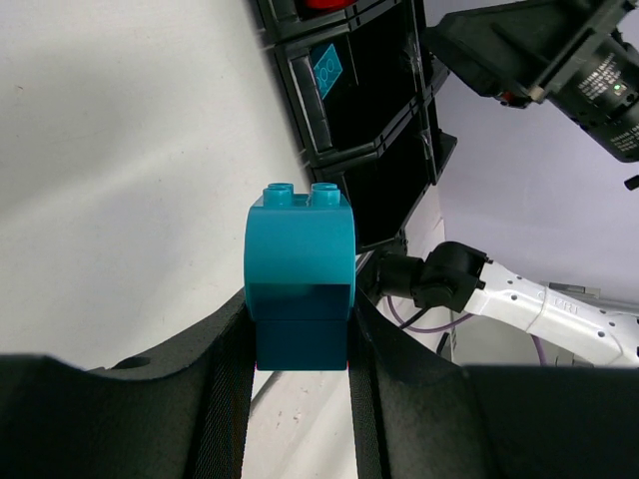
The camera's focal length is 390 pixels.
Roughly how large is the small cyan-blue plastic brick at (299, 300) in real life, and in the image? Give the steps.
Real size ~ 5.6 cm
Edge pixels: (299, 194), (299, 370)
Apparent size = 370 - 194 = 176 px
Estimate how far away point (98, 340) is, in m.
0.26
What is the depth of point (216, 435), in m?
0.08
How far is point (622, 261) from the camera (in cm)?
70.3
